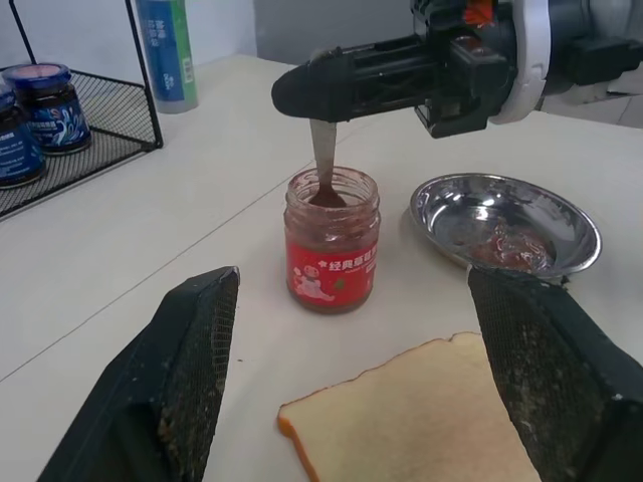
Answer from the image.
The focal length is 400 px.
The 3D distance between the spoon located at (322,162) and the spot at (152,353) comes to one hundred seventy-four millimetres.
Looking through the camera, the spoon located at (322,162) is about two hundred twenty-three millimetres away.
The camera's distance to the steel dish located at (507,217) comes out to three hundred thirty-five millimetres.
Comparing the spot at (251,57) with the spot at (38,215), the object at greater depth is the spot at (251,57).
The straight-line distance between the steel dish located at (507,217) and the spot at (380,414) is two hundred twenty-two millimetres.
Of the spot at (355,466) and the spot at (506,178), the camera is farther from the spot at (506,178).
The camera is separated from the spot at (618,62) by one hundred sixty-two millimetres.
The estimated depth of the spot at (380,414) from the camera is one hundred eighty-eight millimetres.
